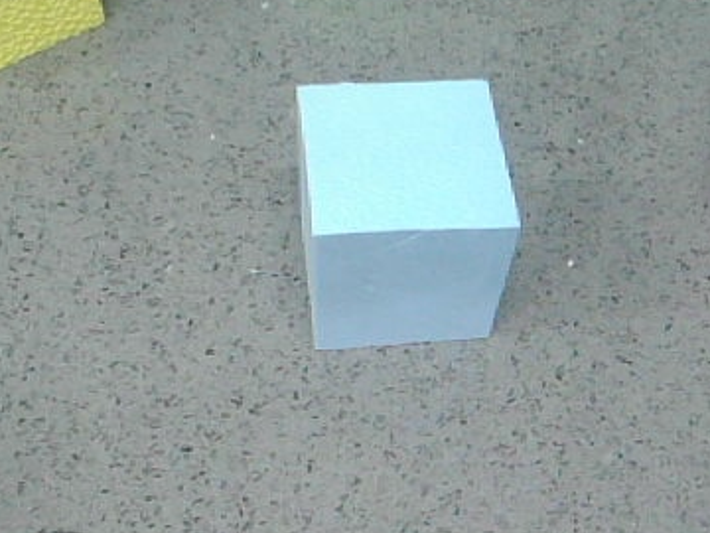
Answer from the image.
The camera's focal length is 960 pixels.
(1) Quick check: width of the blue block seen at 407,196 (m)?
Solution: 0.061m
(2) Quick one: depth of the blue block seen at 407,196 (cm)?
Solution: 27.9cm from the camera.
